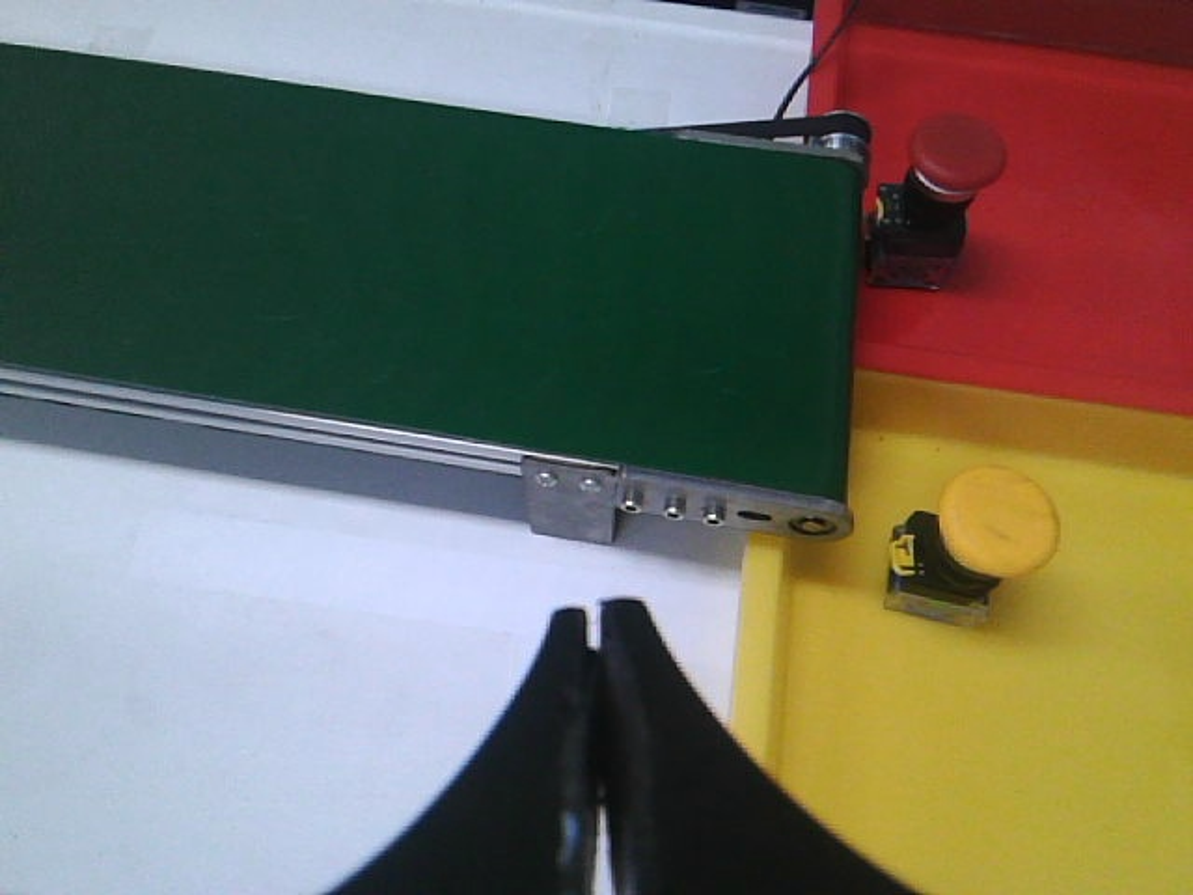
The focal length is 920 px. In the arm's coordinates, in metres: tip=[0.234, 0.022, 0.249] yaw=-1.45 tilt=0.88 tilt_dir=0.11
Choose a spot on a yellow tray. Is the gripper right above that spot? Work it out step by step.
Yellow tray: at (1003, 756)
Going straight down, the gripper lands at: (605, 854)
Gap right in the image ≈ 0.144 m
Gap up in the image ≈ 0.031 m
Image right, in the arm's axes = (cos(yaw), sin(yaw)) = (cos(-1.45), sin(-1.45)) = (0.121, -0.993)
Image up, in the arm's axes = (-sin(yaw), cos(yaw)) = (0.993, 0.121)
Move = gap right × image right + gap up × image up = 0.144 × (0.121, -0.993) + 0.031 × (0.993, 0.121) = (0.048, -0.139) m
New position = tip + move = (0.234, 0.022) + (0.048, -0.139) = (0.282, -0.117) m
Length of the move = √(0.048² + (-0.139)²) = 0.147 m
Lined up (within 0.02 m)? 0.147 ≥ 0.02, so no
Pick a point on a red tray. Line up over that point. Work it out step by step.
Red tray: at (1067, 302)
Going straight down, the gripper lands at: (605, 854)
Gap right in the image ≈ 0.215 m
Gap up in the image ≈ 0.226 m
Image right, in the arm's axes = (cos(yaw), sin(yaw)) = (cos(-1.45), sin(-1.45)) = (0.121, -0.993)
Image up, in the arm's axes = (-sin(yaw), cos(yaw)) = (0.993, 0.121)
Move = gap right × image right + gap up × image up = 0.215 × (0.121, -0.993) + 0.226 × (0.993, 0.121) = (0.250, -0.186) m
New position = tip + move = (0.234, 0.022) + (0.250, -0.186) = (0.484, -0.164) m
Length of the move = √(0.250² + (-0.186)²) = 0.312 m
Lined up to begin with (within 0.02 m)? 0.312 ≥ 0.02, so no
